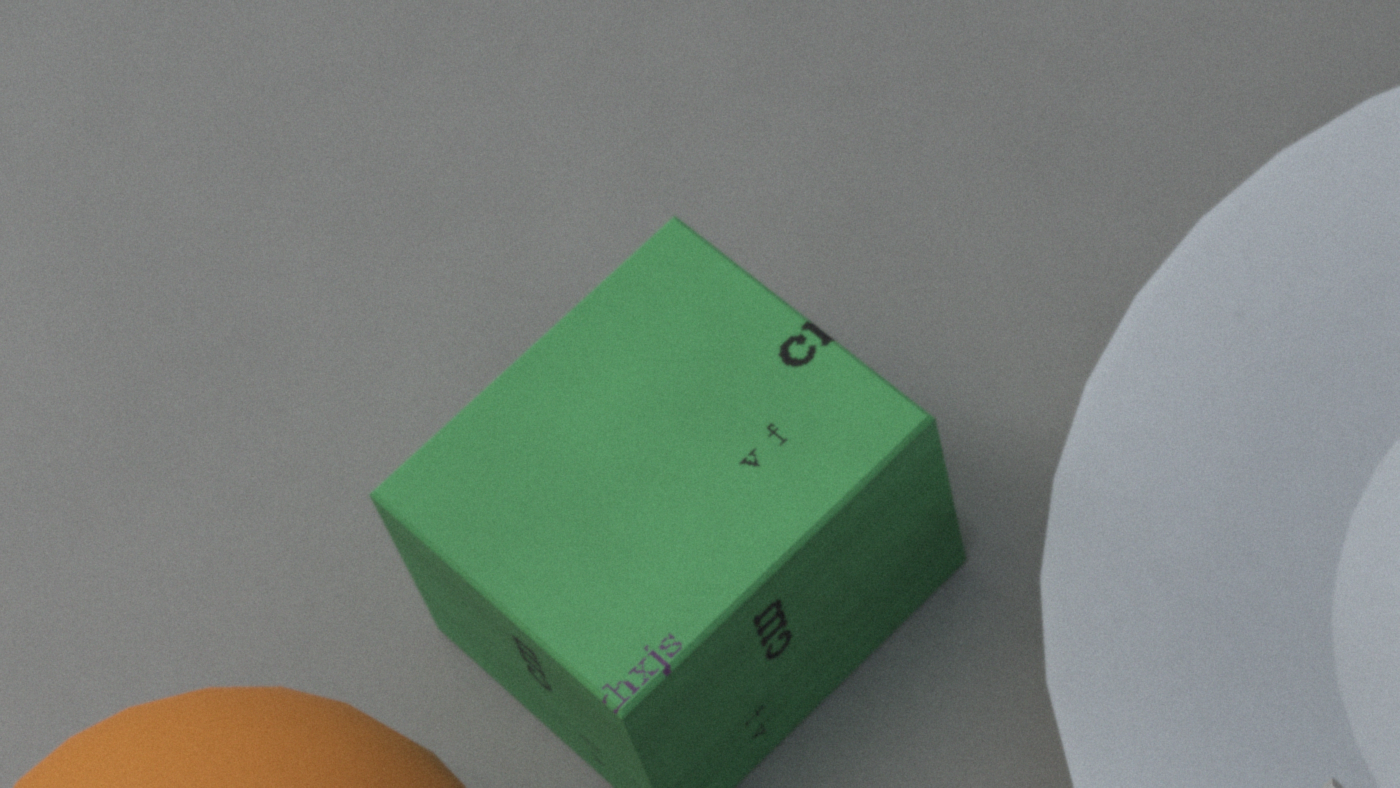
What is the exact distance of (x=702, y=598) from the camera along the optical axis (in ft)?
1.582

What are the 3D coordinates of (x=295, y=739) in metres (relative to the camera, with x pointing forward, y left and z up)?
(0.455, 0.053, -0.045)

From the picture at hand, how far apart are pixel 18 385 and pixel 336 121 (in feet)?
0.231

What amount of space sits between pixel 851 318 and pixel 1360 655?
0.331ft

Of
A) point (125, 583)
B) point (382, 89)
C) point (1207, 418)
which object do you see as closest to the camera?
point (1207, 418)

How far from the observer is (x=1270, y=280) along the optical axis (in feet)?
1.731

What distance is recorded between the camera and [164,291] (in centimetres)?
58.0

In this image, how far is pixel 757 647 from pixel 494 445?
4.8 cm

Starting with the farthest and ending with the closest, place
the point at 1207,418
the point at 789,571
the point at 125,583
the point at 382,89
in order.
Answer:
1. the point at 382,89
2. the point at 125,583
3. the point at 1207,418
4. the point at 789,571

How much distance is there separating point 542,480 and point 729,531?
29 mm

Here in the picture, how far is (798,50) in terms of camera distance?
22.98 inches

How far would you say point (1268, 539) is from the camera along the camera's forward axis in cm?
51.3

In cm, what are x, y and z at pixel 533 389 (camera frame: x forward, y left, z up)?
(50.4, 2.4, 0.1)

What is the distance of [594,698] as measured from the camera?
0.480 m

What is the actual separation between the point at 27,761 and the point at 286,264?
9.5 centimetres

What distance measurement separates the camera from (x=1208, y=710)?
497 mm

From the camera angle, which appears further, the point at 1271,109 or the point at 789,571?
the point at 1271,109

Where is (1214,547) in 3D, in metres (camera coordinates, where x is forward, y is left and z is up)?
(0.511, -0.076, -0.023)

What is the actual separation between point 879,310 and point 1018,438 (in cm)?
3.3

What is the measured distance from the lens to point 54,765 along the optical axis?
1.514 ft

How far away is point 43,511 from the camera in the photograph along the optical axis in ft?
1.844

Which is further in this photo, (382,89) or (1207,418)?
(382,89)
